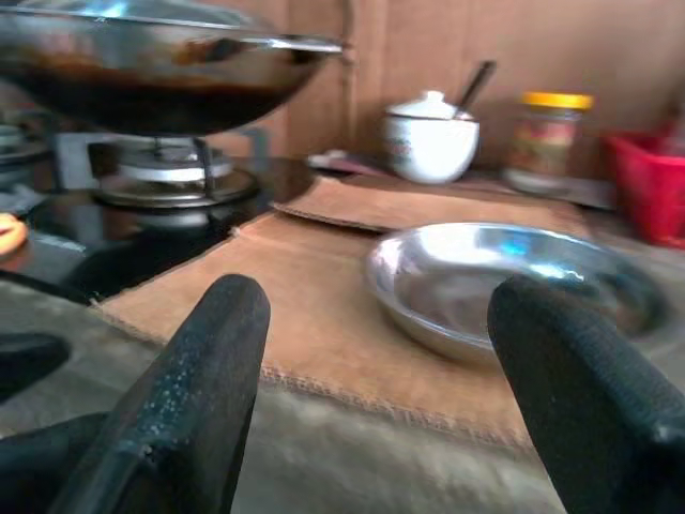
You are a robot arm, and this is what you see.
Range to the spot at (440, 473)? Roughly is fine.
Looks like 0.15 meters.
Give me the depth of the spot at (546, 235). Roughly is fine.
It's 0.28 meters away.
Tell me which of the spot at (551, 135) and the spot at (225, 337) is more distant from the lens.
I think the spot at (551, 135).
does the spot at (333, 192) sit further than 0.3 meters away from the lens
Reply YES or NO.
YES
